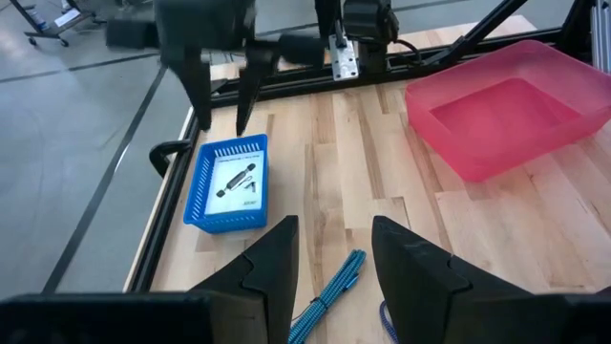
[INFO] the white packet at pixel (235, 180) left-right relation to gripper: Left.
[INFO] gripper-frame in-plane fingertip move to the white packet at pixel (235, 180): Left: 12.7 centimeters, then down: 11.9 centimeters.
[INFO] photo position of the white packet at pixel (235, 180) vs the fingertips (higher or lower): Higher.
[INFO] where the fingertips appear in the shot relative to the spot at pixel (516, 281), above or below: Above.
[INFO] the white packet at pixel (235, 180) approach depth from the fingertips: 35.9 centimeters.
